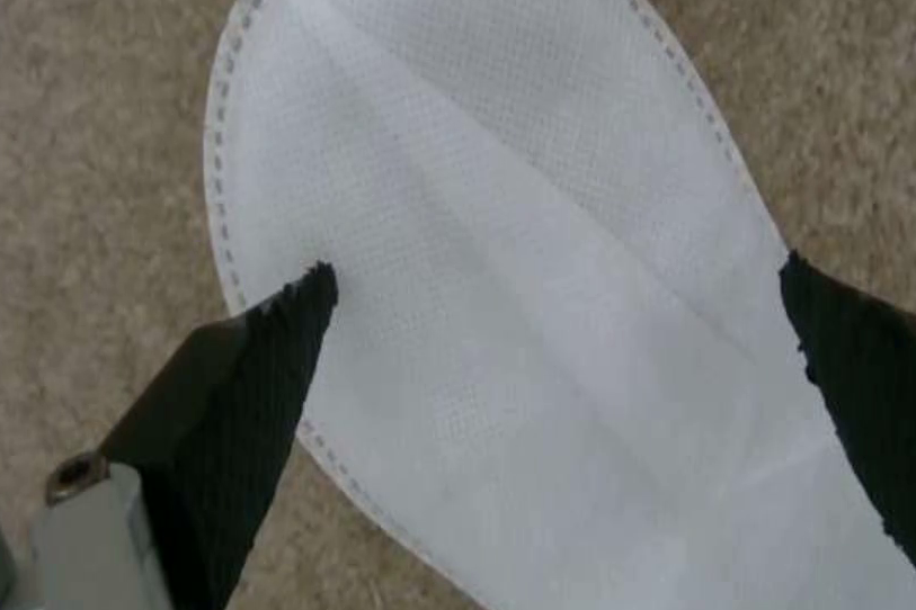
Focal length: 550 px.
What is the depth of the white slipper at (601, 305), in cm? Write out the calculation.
Physical size ≈ 12.2 cm
Endpoints: (312, 452), (770, 220)
Size in the image = √((770 − 312)² + (452 − 220)²) = 513 px
Depth = focal length × physical size ÷ size in the image = 550 × 12.2 ÷ 513 = 13.1 cm
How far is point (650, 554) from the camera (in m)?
0.144
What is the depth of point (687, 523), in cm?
14.3
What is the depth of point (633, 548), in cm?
14.3
